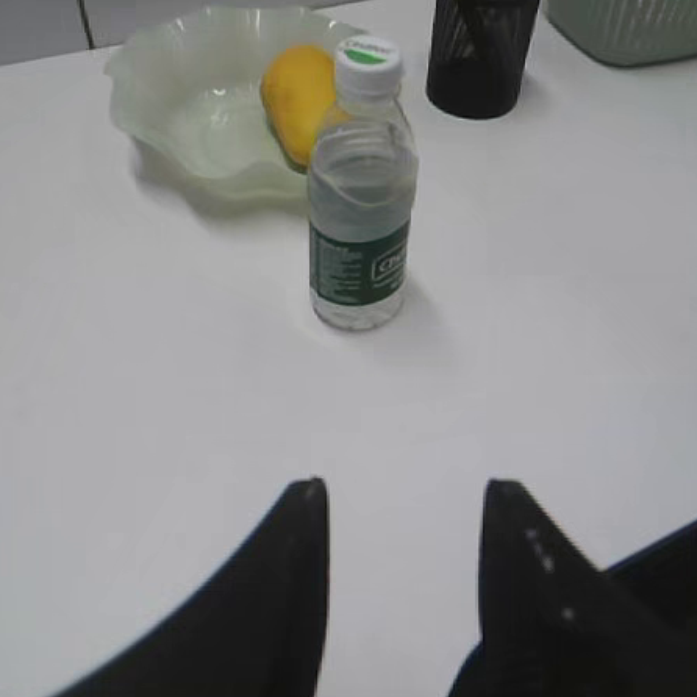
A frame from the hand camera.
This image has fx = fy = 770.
What's the left-right separation from the fingertips to the bottle near [360, 219]? Use a full sentence.
The lateral shift required before the jaws line up with the bottle near [360, 219] is 1.8 cm left.
What distance separates the bottle near [360, 219] from the camera? Use a full sentence.
The range from the camera to the bottle near [360, 219] is 39.3 cm.
